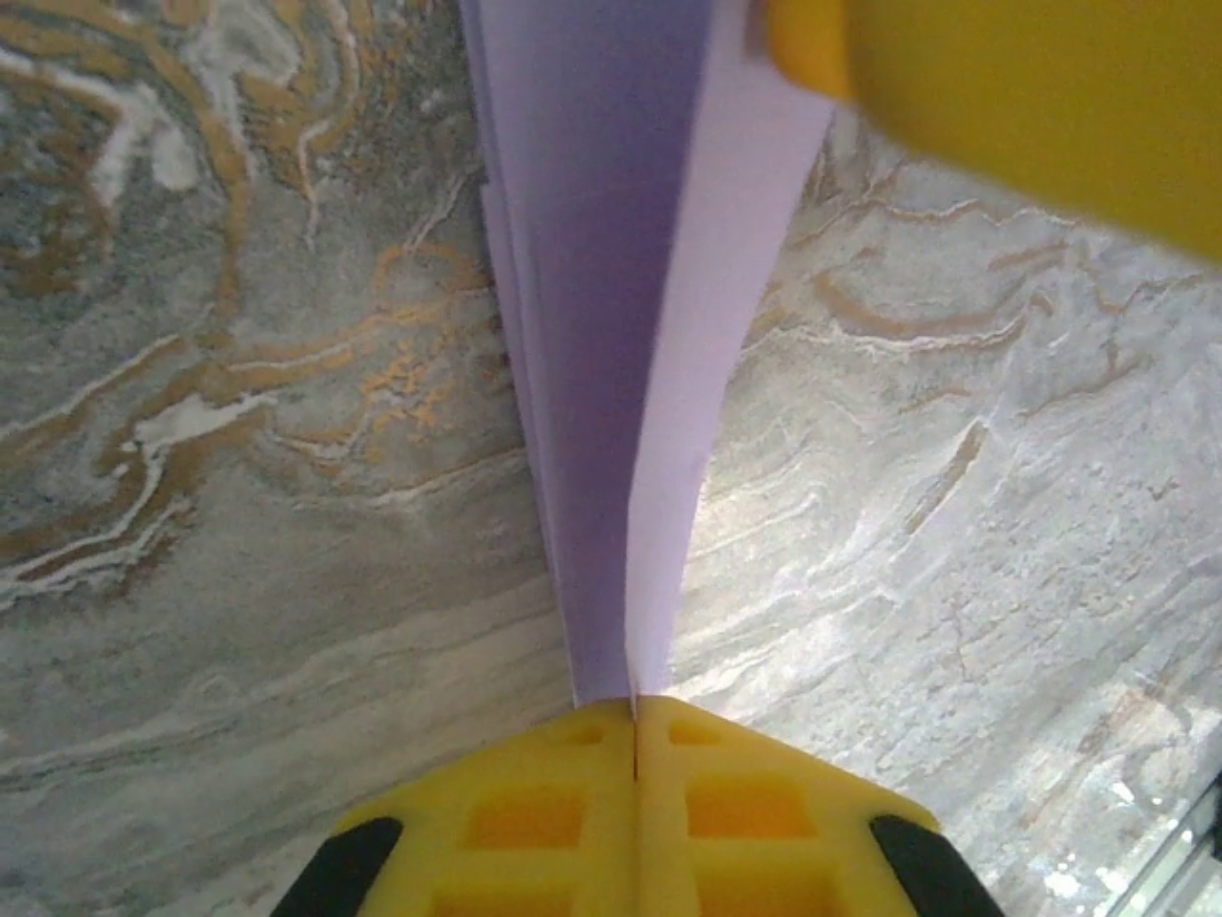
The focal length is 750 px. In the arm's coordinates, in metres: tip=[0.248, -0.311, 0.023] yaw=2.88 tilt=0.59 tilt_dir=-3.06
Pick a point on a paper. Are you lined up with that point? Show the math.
Paper: at (652, 148)
Spot straight below the gripper: (593, 706)
Error right in the image: about 0.004 m
Error up in the image: about 0.069 m
Image right, in the arm's axes = (cos(yaw), sin(yaw)) = (cos(2.88), sin(2.88)) = (-0.966, 0.259)
Image up, in the arm's axes = (-sin(yaw), cos(yaw)) = (-0.259, -0.966)
Move = error right * image right + error up * image up = 0.004 * (-0.966, 0.259) + 0.069 * (-0.259, -0.966) = (-0.022, -0.066) m
New position = tip + move = (0.248, -0.311) + (-0.022, -0.066) = (0.226, -0.377) m
Length of the move = sqrt((-0.022)^2 + (-0.066)^2) = 0.070 m
Lined up (within 0.02 m)? 0.070 >= 0.02, so no
